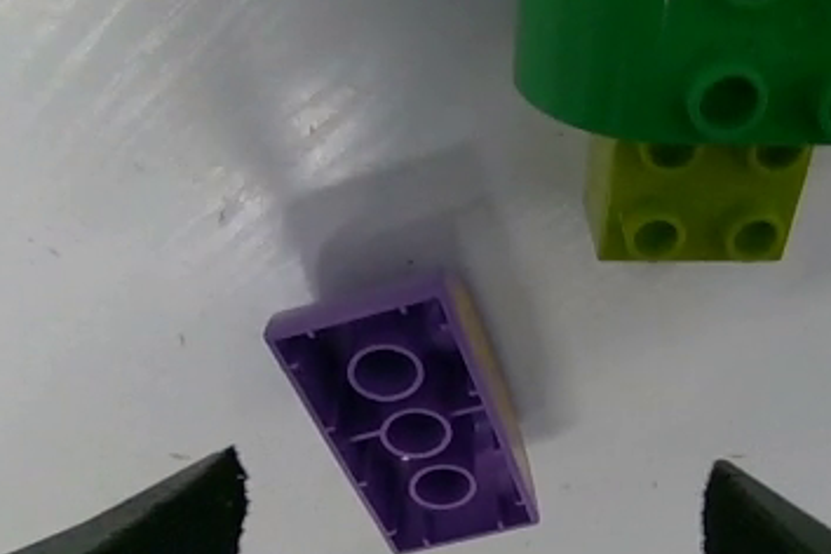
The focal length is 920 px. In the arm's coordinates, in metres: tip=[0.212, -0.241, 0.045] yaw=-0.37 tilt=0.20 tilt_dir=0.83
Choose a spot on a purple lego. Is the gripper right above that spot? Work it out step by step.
Purple lego: pixel (395, 376)
Spot straight below the gripper: (463, 380)
Error right in the picture ≈ -0.012 m
Error up in the picture ≈ 0.002 m
Picture right, in the arm's axes = (cos(yaw), sin(yaw)) = (cos(-0.37), sin(-0.37)) = (0.932, -0.362)
Picture up, in the arm's axes = (-sin(yaw), cos(yaw)) = (0.362, 0.932)
Move = error right × picture right + error up × picture up = -0.012 × (0.932, -0.362) + 0.002 × (0.362, 0.932) = (-0.010, 0.006) m
Target = tip + move = (0.212, -0.241) + (-0.010, 0.006) = (0.202, -0.235) m
Length of the move = √((-0.010)² + 0.006²) = 0.012 m
Lined up (within 0.02 m)? 0.012 < 0.02, so yes
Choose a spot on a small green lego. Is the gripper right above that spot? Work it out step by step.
Small green lego: pixel (660, 200)
Spot straight below the gripper: (463, 380)
Error right in the picture ≈ 0.031 m
Error up in the picture ≈ 0.038 m
Picture right, in the arm's axes = (cos(yaw), sin(yaw)) = (cos(-0.37), sin(-0.37)) = (0.932, -0.362)
Picture up, in the arm's axes = (-sin(yaw), cos(yaw)) = (0.362, 0.932)
Move = error right × picture right + error up × picture up = 0.031 × (0.932, -0.362) + 0.038 × (0.362, 0.932) = (0.043, 0.024) m
Target = tip + move = (0.212, -0.241) + (0.043, 0.024) = (0.255, -0.217) m
Length of the move = √(0.043² + 0.024²) = 0.049 m
Lined up (within 0.02 m)? 0.049 ≥ 0.02, so no
